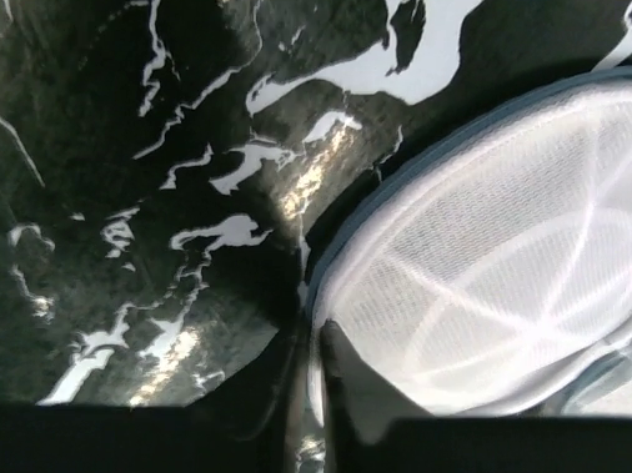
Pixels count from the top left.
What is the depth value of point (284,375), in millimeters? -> 96 millimeters
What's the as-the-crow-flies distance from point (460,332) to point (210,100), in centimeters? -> 11.0 centimeters
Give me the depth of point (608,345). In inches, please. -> 8.1 inches
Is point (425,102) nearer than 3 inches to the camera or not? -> No
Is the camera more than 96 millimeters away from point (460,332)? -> Yes
